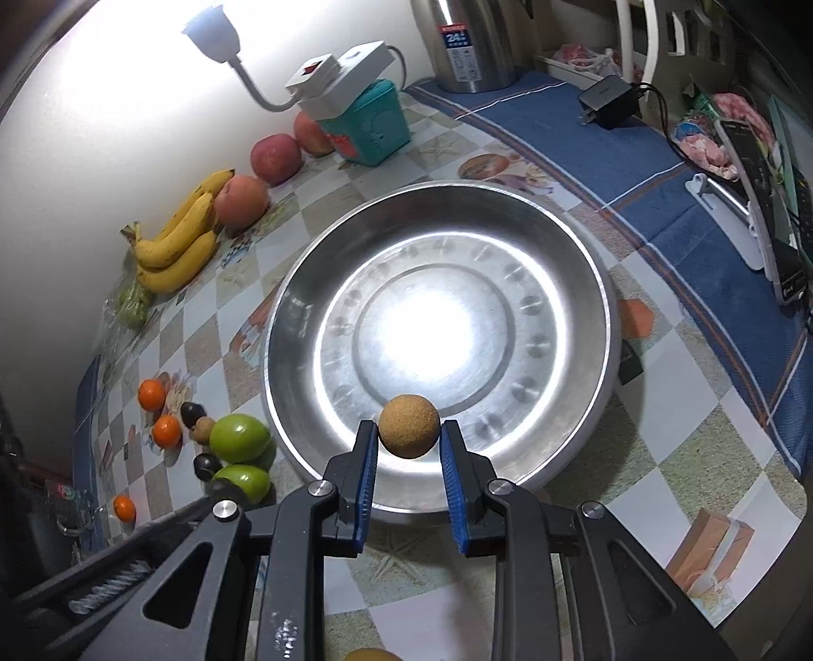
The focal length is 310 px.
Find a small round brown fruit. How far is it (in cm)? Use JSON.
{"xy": [407, 421], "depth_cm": 11.2}
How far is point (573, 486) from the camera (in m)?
0.14
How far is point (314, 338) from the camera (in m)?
0.23
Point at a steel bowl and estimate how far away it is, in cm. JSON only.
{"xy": [458, 295], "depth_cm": 21.3}
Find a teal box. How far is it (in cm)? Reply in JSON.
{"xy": [371, 129], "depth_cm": 26.4}
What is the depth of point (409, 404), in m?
0.12
